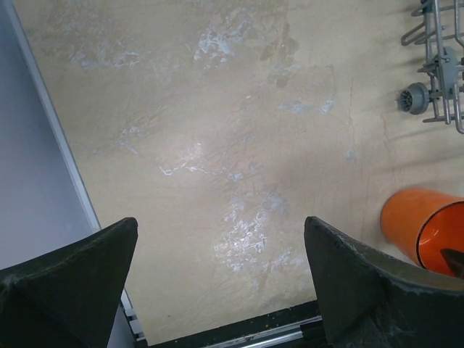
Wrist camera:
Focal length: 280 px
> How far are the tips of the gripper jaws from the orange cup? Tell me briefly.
About 251mm from the orange cup.
